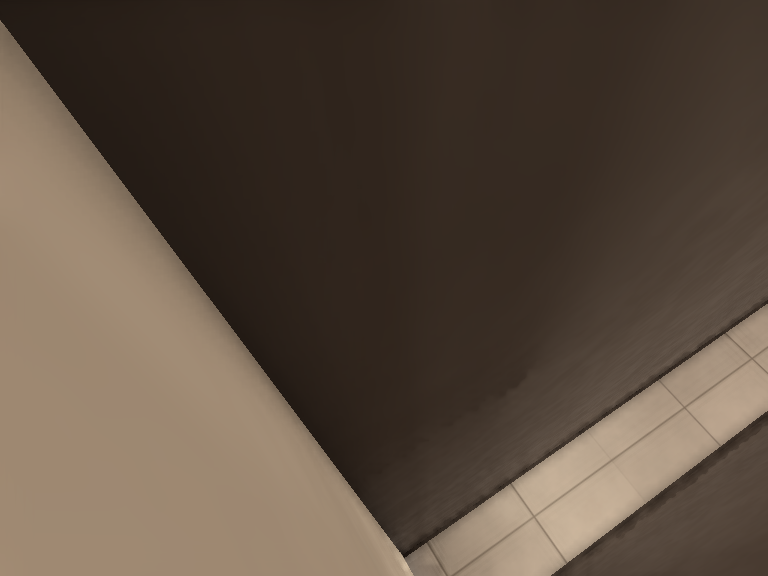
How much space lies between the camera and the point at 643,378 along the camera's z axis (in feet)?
4.646

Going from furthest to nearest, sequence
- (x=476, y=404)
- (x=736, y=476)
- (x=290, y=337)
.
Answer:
(x=736, y=476) > (x=476, y=404) > (x=290, y=337)

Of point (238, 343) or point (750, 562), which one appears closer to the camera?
point (238, 343)

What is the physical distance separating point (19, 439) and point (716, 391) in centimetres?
200.0

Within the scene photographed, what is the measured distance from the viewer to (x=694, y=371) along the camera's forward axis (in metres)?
1.715

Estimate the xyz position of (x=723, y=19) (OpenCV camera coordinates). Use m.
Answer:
(0.122, -0.097, 0.190)

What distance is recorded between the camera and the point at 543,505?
154.9cm

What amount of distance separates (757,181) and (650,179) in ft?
0.667

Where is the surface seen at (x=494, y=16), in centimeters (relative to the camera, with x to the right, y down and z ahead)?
(2.7, -6.6, 12.8)

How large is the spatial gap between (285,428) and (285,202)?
0.219 feet

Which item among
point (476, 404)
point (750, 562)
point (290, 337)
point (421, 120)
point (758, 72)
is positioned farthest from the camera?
point (750, 562)

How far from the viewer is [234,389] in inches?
3.90

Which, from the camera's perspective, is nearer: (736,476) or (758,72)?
(758,72)

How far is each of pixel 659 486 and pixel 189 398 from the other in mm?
1804

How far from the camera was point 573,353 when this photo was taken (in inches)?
21.32

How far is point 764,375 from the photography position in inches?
66.68

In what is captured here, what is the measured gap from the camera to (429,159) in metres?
0.157

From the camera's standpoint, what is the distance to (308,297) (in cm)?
17.9

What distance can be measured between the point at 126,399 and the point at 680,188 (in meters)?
0.344

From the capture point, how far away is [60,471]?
0.026 m

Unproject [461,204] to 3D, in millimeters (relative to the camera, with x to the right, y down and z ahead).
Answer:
(28, -30, 188)

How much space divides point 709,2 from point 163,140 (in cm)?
18.1

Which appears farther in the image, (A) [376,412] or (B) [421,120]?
(A) [376,412]
